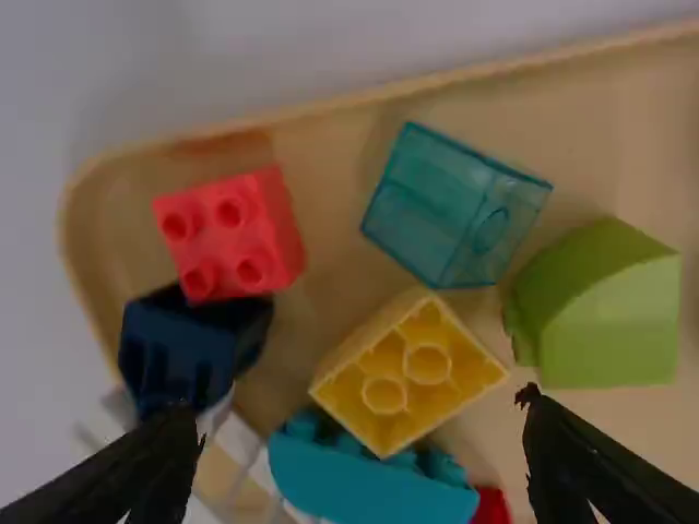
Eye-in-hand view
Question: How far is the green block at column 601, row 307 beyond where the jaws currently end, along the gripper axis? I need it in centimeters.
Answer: 1.6

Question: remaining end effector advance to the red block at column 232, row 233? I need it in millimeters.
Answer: 41

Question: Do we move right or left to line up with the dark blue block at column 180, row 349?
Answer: left

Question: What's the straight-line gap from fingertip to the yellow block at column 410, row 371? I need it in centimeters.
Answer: 2.8

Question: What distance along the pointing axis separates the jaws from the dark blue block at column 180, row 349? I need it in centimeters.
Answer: 2.7

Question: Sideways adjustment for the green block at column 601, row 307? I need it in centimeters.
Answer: right by 5.7

